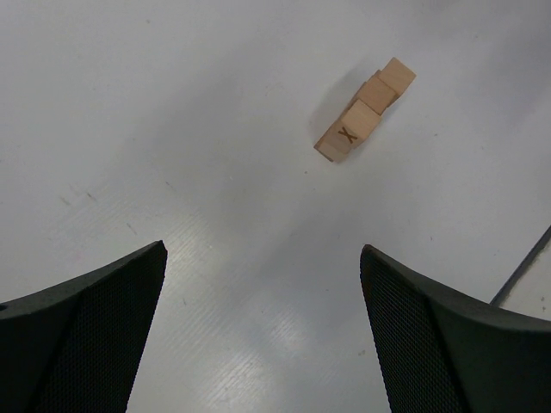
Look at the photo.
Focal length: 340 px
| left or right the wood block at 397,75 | right |
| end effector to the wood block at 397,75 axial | 23 cm |
